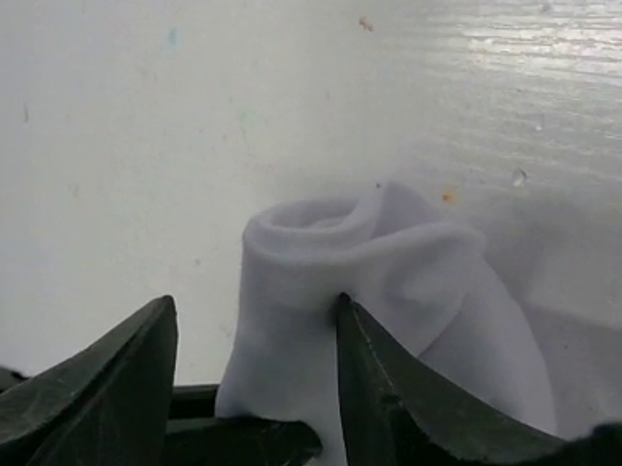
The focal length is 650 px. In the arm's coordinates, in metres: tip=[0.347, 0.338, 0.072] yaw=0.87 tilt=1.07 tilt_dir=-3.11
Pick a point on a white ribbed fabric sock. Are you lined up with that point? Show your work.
White ribbed fabric sock: pixel (389, 248)
Going straight down, the gripper lands at: (285, 309)
Error right in the picture ~ 0.019 m
Error up in the picture ~ 0.016 m
Picture right, in the arm's axes = (cos(yaw), sin(yaw)) = (cos(0.87), sin(0.87)) = (0.645, 0.764)
Picture up, in the arm's axes = (-sin(yaw), cos(yaw)) = (-0.764, 0.645)
Move = error right * picture right + error up * picture up = 0.019 * (0.645, 0.764) + 0.016 * (-0.764, 0.645) = (0.000, 0.025) m
New position = tip + move = (0.347, 0.338) + (0.000, 0.025) = (0.347, 0.363) m
Distance to move = sqrt(0.000**2 + 0.025**2) = 0.025 m
Lined up (within 0.02 m)? 0.025 >= 0.02, so no
